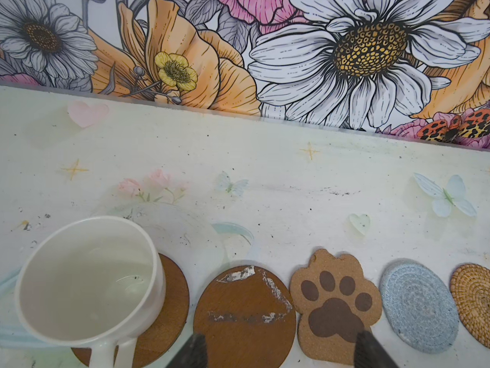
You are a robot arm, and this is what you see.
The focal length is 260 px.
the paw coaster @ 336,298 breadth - 4.4 in.
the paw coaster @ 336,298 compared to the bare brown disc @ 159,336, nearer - The bare brown disc.
